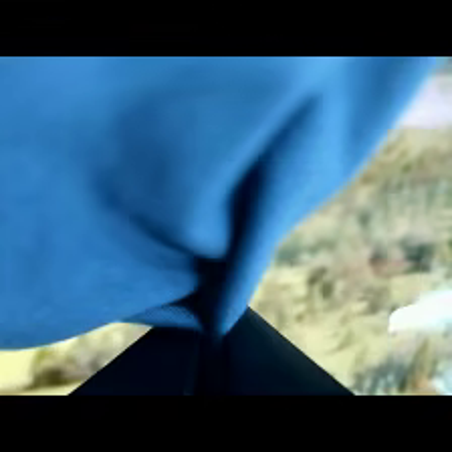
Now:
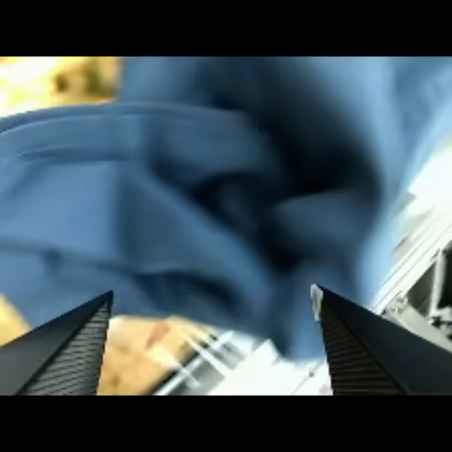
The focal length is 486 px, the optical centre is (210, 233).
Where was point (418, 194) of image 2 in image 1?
out of view
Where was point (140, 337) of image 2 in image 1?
out of view
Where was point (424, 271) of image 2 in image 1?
out of view
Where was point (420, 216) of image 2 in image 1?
out of view
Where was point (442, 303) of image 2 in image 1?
out of view
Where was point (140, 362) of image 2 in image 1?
out of view
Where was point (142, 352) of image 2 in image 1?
out of view
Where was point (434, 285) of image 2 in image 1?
out of view
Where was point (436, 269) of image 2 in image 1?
out of view
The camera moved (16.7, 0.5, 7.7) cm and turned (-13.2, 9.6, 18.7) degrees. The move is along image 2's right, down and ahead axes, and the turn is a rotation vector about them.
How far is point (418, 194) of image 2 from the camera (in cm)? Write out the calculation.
Same point in image 1: out of view, so can't triangulate
Depth ≈ 56.7 cm
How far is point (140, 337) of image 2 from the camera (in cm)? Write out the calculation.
Same point in image 1: out of view, so can't triangulate
Depth ≈ 34.5 cm
